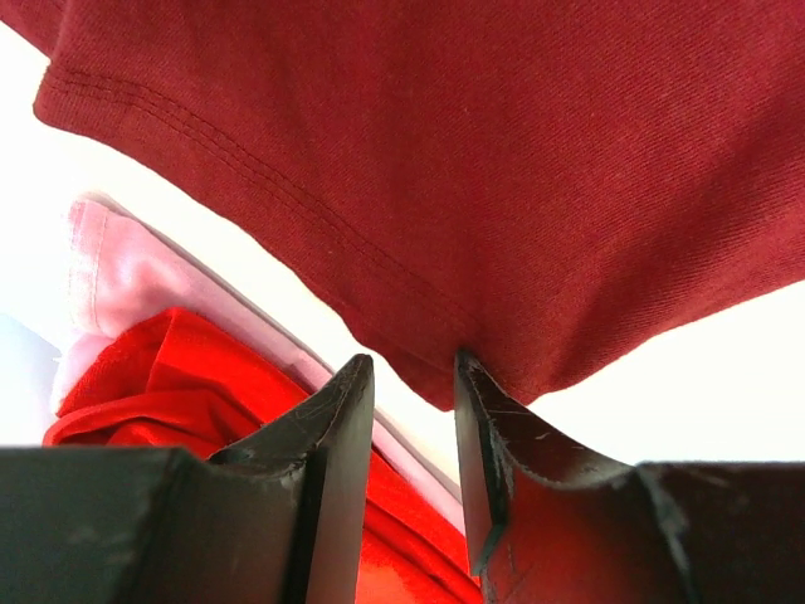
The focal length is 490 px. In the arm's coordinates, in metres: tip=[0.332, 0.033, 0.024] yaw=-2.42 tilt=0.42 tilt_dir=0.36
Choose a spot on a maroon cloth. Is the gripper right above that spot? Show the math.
Maroon cloth: pixel (537, 185)
Where the gripper would land: (415, 359)
Gap right in the image: about 0.027 m
Gap up in the image: about 0.063 m
Image right, in the arm's axes = (cos(yaw), sin(yaw)) = (cos(-2.42), sin(-2.42)) = (-0.751, -0.661)
Image up, in the arm's axes = (-sin(yaw), cos(yaw)) = (0.661, -0.751)
Move = gap right * image right + gap up * image up = 0.027 * (-0.751, -0.661) + 0.063 * (0.661, -0.751) = (0.021, -0.065) m
Target = tip + move = (0.332, 0.033) + (0.021, -0.065) = (0.353, -0.032) m
Distance to move = sqrt(0.021^2 + (-0.065)^2) = 0.068 m
Lined up (within 0.02 m)? 0.068 >= 0.02, so no
